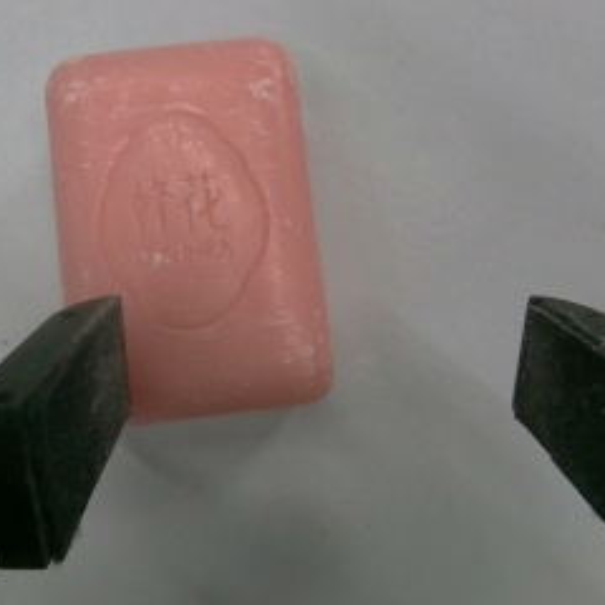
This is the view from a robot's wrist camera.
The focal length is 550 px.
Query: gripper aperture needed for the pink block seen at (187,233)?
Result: 4.8 cm
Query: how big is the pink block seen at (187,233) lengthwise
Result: 7.0 cm
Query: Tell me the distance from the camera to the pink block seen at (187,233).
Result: 10.2 cm
